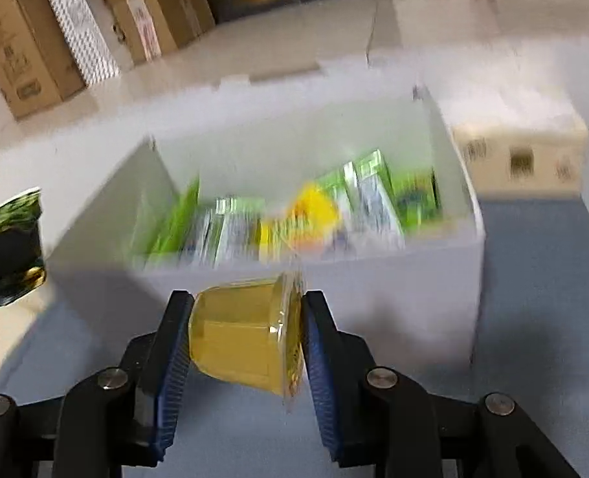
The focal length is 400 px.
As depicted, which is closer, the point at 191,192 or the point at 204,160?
the point at 191,192

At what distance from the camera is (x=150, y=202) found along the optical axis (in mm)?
391

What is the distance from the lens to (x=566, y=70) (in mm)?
325

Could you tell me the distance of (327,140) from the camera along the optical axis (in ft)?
1.209

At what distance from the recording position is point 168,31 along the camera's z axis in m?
0.724

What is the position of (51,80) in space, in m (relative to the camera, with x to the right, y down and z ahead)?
(-0.532, -0.346, 0.709)

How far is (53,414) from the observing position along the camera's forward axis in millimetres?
67

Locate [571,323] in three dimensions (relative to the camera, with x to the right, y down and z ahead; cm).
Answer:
(20.4, 6.6, 23.4)

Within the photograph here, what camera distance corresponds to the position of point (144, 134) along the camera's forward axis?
522mm

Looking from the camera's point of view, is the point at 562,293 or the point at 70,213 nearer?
the point at 562,293

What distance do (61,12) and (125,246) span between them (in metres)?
0.686

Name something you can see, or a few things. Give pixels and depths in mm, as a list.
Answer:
- yellow jelly cup [248,336]: 114 mm
- blue cloth table [542,375]: 216 mm
- tissue box [520,155]: 315 mm

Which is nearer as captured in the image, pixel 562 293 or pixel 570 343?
pixel 570 343

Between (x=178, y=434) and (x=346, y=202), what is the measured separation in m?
0.234

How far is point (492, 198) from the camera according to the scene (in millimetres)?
357

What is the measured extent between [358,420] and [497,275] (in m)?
0.263

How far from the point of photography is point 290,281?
123 millimetres

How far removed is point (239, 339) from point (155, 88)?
51.5 centimetres
